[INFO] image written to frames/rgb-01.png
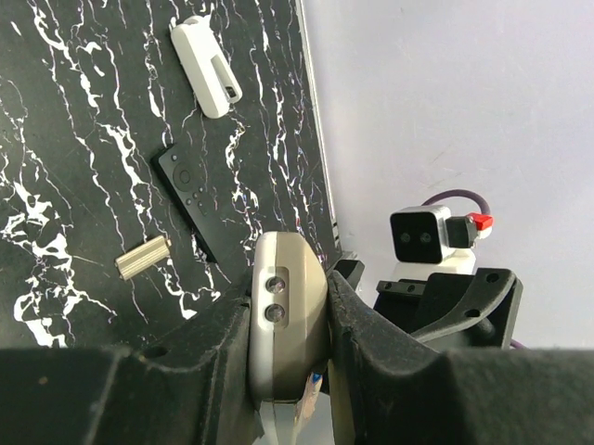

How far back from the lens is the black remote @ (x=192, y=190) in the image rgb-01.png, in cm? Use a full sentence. The distance between the lens and the black remote @ (x=192, y=190) in the image rgb-01.png is 45.1 centimetres.
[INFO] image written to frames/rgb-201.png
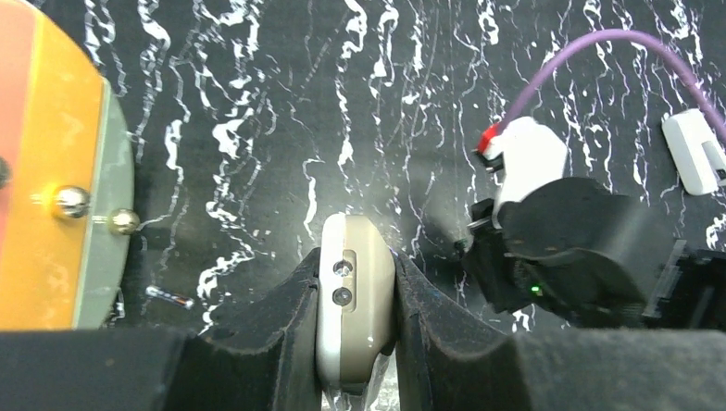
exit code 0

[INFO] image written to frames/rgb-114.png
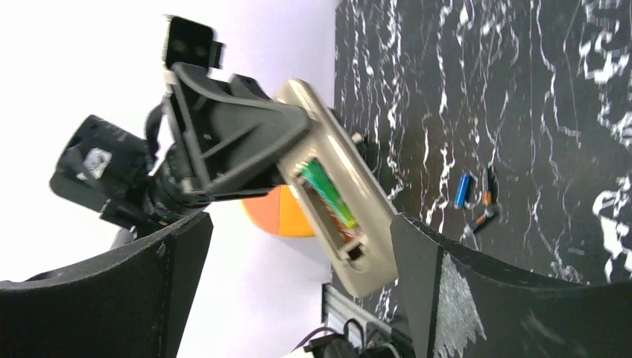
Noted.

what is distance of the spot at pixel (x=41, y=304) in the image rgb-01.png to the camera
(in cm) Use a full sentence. The scene depth at the spot at pixel (x=41, y=304) in the image rgb-01.png is 32.6 centimetres.
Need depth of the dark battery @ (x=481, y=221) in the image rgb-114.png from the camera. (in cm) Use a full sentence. The dark battery @ (x=481, y=221) in the image rgb-114.png is at a depth of 36.7 centimetres.
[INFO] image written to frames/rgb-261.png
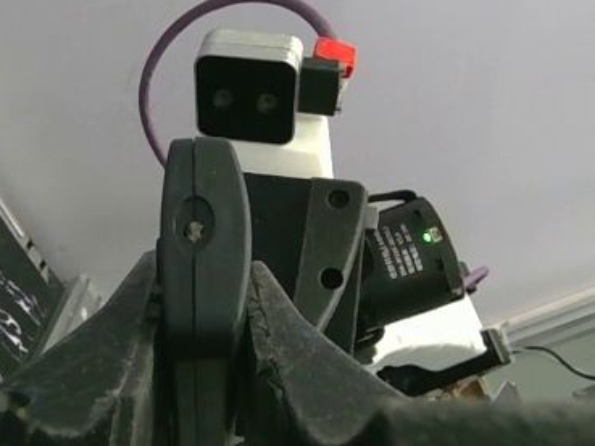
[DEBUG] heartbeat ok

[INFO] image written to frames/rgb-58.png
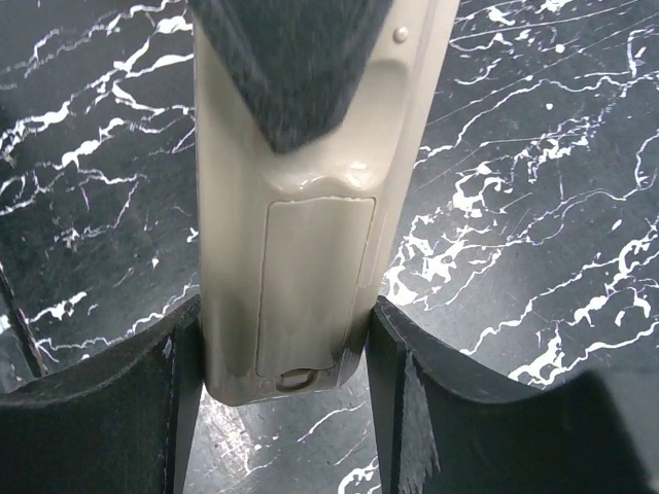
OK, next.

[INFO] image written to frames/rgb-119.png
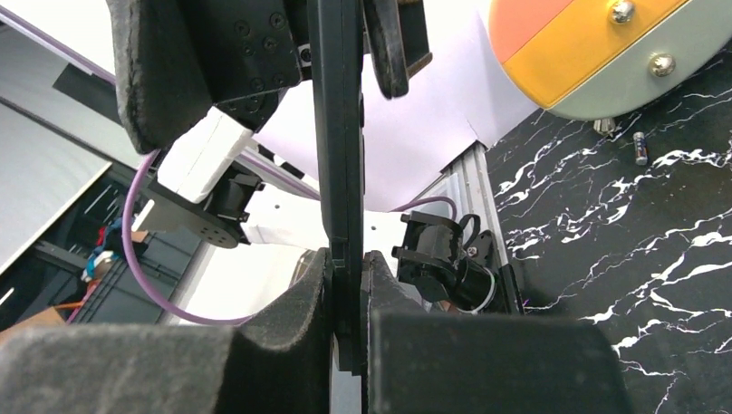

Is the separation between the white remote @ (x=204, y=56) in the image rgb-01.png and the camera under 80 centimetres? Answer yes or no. yes
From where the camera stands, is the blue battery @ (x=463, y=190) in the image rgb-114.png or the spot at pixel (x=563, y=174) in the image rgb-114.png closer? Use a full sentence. Of the spot at pixel (x=563, y=174) in the image rgb-114.png and the blue battery @ (x=463, y=190) in the image rgb-114.png, the one nearer the lens is the spot at pixel (x=563, y=174) in the image rgb-114.png.
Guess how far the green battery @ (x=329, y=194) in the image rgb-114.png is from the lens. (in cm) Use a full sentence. The green battery @ (x=329, y=194) in the image rgb-114.png is at a depth of 17.5 centimetres.
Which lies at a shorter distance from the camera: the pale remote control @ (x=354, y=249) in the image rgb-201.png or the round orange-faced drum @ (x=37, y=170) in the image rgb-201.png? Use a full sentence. Looking at the pale remote control @ (x=354, y=249) in the image rgb-201.png and the round orange-faced drum @ (x=37, y=170) in the image rgb-201.png, the camera sits closer to the pale remote control.
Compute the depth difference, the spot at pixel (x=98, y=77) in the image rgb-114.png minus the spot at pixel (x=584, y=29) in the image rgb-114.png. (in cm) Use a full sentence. The spot at pixel (x=98, y=77) in the image rgb-114.png is farther from the camera than the spot at pixel (x=584, y=29) in the image rgb-114.png by 36.9 centimetres.
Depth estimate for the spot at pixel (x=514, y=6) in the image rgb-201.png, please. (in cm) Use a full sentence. The spot at pixel (x=514, y=6) in the image rgb-201.png is at a depth of 51.7 centimetres.
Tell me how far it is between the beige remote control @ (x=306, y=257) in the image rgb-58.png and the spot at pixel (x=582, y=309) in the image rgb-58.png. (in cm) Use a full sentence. Between the beige remote control @ (x=306, y=257) in the image rgb-58.png and the spot at pixel (x=582, y=309) in the image rgb-58.png, the distance is 30.4 centimetres.
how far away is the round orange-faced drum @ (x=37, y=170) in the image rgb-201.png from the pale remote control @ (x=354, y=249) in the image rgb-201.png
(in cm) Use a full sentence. The vector from the pale remote control @ (x=354, y=249) in the image rgb-201.png to the round orange-faced drum @ (x=37, y=170) in the image rgb-201.png has a length of 22.9 centimetres.
